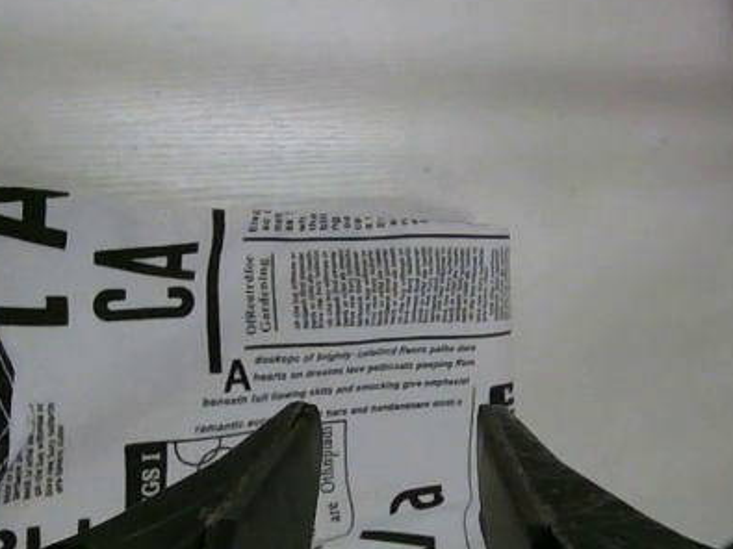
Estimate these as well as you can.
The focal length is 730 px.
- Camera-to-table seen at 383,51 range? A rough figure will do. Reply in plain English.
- The scene depth at the table seen at 383,51 is 15 inches.
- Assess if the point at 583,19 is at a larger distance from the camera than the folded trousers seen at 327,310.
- Yes.
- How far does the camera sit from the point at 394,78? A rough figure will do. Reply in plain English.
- The estimated depth of the point at 394,78 from the camera is 15 inches.
